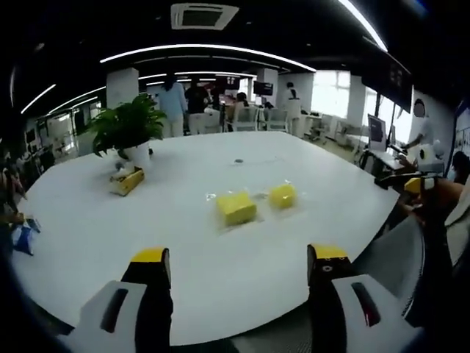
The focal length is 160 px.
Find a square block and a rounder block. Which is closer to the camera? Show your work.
Square block: at (236, 208), depth ≈ 37.4 cm
Rounder block: at (283, 195), depth ≈ 44.3 cm
Depths: 37.4 < 44.3
Closer to the camera: square block
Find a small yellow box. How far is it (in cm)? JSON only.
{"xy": [127, 181], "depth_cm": 44.2}
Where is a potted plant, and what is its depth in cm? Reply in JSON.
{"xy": [130, 130], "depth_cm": 46.4}
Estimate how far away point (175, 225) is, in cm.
36.0
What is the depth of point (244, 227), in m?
0.37
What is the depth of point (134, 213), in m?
0.38
